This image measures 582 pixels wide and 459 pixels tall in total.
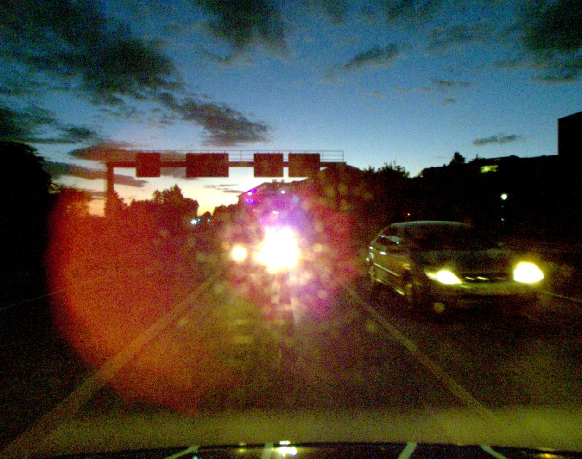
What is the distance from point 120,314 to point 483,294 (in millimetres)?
6361

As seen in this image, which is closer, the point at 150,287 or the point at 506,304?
the point at 506,304

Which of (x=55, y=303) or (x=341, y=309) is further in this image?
(x=55, y=303)

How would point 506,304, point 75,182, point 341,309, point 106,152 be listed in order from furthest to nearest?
point 106,152 → point 75,182 → point 341,309 → point 506,304

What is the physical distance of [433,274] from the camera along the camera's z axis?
6454mm

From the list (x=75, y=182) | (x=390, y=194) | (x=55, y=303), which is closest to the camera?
(x=55, y=303)

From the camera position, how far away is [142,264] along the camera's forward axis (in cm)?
1856

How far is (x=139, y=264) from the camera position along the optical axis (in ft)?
60.9

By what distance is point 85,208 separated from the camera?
36.5 m

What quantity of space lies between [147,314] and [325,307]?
3.44 m

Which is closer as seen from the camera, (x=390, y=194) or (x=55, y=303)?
(x=55, y=303)

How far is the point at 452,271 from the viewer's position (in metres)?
6.38

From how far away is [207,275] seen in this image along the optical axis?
13.7 m

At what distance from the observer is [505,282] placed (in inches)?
238

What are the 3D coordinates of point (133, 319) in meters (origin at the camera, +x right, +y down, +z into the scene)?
(-2.88, 1.64, 7.49)

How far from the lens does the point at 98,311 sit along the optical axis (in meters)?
8.36

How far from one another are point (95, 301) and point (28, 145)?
23.8 meters

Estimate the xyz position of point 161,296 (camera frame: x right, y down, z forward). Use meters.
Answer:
(-3.13, 1.61, 9.96)

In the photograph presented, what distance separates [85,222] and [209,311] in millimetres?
33058

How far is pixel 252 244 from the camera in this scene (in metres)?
12.5

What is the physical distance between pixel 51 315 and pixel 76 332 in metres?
1.89

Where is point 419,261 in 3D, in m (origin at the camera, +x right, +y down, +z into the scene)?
(2.06, 0.51, 7.00)

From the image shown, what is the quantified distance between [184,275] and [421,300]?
9.56 metres
